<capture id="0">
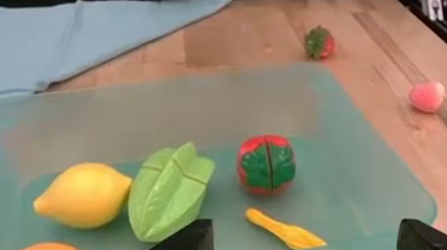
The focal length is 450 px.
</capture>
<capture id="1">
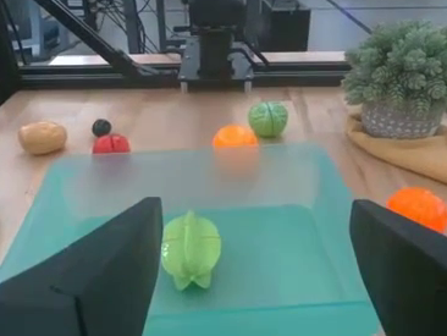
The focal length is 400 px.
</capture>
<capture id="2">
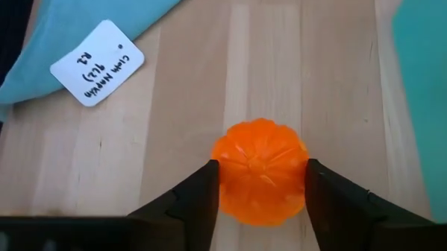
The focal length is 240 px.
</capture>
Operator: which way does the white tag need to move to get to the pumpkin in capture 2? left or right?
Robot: Right.
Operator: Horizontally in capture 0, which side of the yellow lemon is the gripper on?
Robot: Right.
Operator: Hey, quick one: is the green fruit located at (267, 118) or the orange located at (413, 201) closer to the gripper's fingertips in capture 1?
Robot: The orange.
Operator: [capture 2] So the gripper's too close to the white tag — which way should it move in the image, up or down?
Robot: Down.
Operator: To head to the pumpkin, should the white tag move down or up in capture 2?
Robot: Down.
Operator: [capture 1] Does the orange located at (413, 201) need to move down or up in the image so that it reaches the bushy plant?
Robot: Up.
